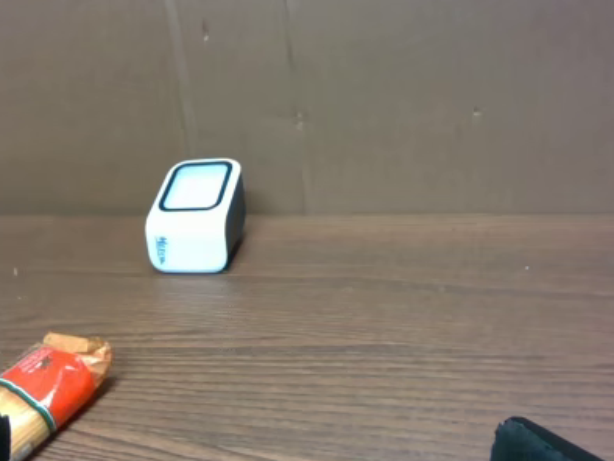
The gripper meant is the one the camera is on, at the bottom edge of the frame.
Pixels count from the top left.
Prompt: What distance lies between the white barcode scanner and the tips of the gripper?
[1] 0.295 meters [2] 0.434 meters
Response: [2]

